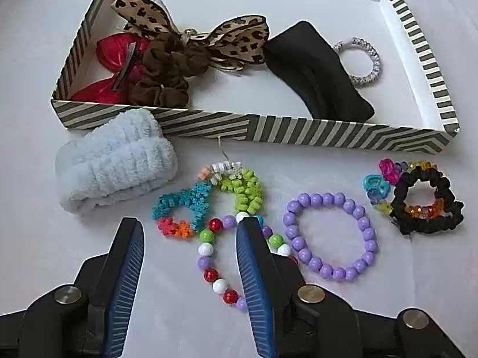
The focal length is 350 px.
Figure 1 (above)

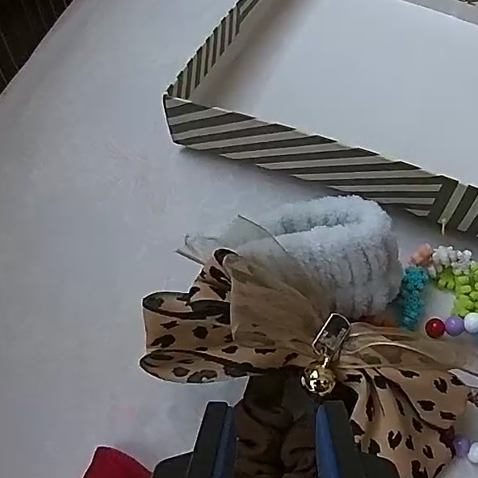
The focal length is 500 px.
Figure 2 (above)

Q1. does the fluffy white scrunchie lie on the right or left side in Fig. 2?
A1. right

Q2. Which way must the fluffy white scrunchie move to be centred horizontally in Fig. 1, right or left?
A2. right

